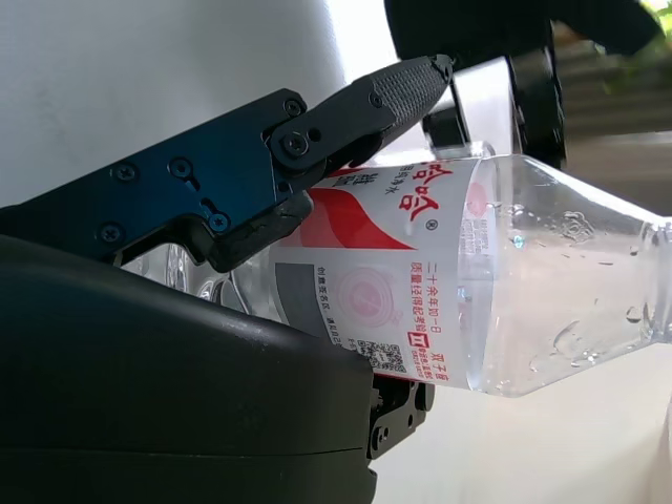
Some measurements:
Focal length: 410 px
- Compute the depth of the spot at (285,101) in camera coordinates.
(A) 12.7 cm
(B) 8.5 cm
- (B)
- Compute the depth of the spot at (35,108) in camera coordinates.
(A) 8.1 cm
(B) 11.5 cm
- (B)
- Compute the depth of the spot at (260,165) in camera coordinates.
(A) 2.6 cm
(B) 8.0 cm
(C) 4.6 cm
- (B)
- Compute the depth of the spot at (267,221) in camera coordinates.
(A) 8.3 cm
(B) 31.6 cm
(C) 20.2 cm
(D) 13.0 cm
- (A)
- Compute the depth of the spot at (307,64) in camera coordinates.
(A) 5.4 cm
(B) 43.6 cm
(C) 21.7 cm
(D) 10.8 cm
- (C)
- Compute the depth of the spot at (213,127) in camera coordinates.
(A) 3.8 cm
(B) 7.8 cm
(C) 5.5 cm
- (B)
